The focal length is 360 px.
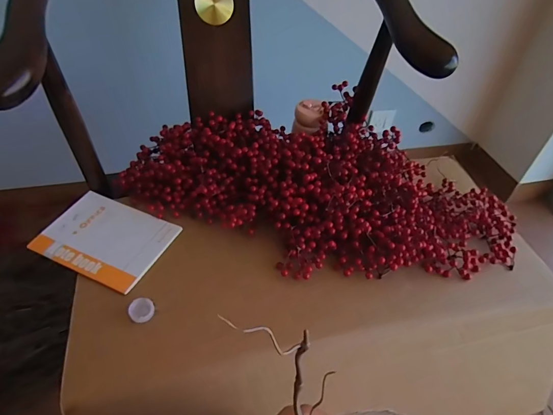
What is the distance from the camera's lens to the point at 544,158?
1165 mm

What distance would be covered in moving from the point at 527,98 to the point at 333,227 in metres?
1.013

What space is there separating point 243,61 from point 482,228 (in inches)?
20.20

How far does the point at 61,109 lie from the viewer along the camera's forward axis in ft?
1.707

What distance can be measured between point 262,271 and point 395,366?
24.7 cm

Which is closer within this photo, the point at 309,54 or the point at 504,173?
the point at 309,54

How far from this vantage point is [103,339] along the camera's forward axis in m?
0.465

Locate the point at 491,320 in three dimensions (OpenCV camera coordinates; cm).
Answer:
(32.5, 17.1, 55.1)

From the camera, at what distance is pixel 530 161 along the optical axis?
1.204m

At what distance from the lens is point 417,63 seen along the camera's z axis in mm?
470

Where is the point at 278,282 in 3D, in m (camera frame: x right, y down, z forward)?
(0.002, 0.114, 0.553)

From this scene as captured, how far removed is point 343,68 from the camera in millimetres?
990

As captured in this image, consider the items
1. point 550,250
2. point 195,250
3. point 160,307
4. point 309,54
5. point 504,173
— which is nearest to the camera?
point 160,307

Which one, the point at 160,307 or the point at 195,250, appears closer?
the point at 160,307

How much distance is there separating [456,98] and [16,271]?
61.35 inches

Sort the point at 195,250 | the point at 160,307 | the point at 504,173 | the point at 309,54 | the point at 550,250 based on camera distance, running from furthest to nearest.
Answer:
the point at 504,173 > the point at 550,250 > the point at 309,54 > the point at 195,250 > the point at 160,307

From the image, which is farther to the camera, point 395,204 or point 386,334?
point 395,204

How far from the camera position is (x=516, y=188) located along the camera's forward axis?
4.057 ft

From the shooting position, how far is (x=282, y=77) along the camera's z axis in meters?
1.071

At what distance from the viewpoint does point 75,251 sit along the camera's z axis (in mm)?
572

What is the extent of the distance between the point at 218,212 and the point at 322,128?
238mm

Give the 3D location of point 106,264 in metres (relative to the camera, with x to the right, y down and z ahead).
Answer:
(-0.258, 0.087, 0.554)

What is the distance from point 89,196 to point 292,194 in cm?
36.8
